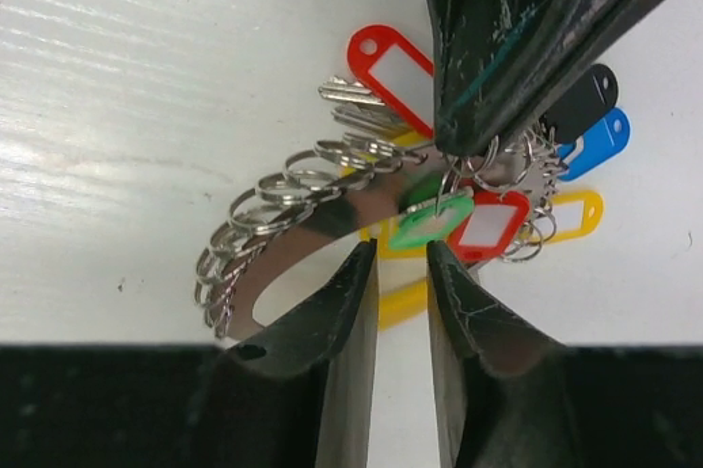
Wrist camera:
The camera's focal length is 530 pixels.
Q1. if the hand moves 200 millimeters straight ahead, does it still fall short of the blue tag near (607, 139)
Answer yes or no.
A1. no

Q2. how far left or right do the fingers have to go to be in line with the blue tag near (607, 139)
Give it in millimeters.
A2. 90 millimeters right

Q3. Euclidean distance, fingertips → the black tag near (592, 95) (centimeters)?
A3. around 12.2 centimeters

